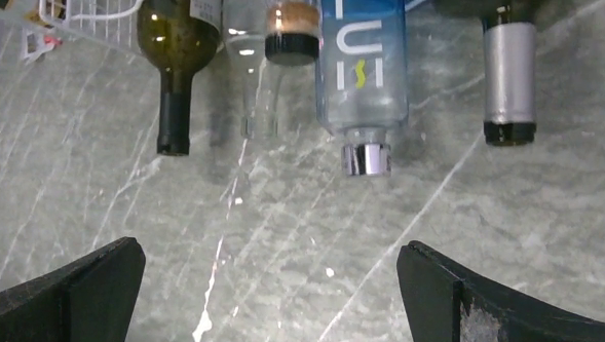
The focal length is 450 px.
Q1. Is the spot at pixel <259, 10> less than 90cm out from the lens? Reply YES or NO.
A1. YES

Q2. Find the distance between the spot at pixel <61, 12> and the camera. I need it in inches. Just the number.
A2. 14.6

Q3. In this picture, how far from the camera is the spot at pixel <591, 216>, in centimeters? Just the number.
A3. 28.3

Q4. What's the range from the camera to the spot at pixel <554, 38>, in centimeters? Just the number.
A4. 30.4

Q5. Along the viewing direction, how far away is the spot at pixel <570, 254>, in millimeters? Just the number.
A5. 286

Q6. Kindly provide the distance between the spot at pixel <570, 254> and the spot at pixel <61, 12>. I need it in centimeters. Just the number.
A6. 42.5

